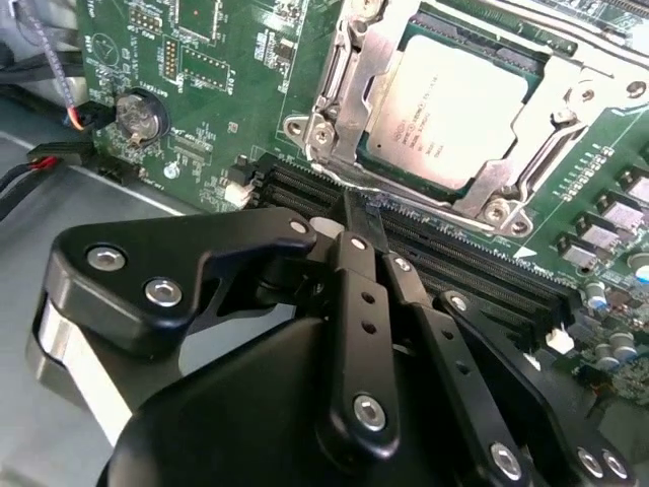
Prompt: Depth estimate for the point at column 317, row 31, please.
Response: I'd say 13.2cm.

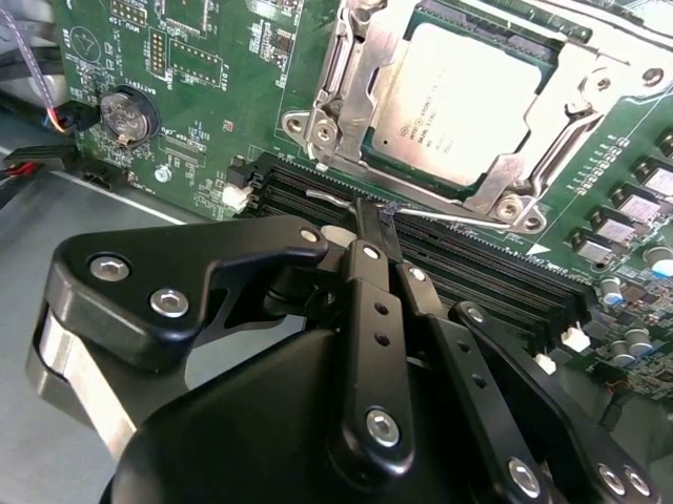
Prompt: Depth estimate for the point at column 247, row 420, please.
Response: I'd say 6.2cm.

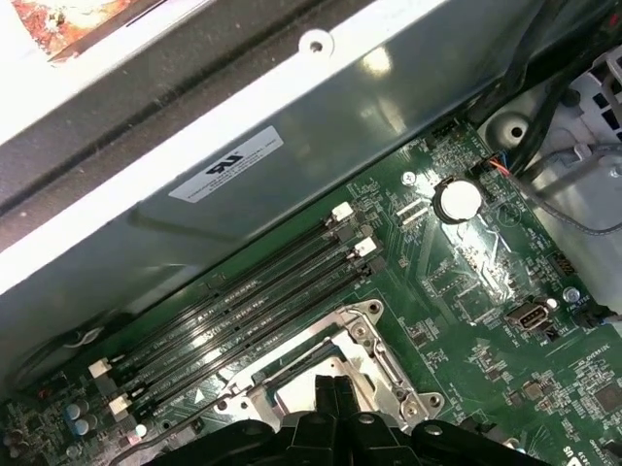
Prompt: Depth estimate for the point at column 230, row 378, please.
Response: I'd say 20.0cm.

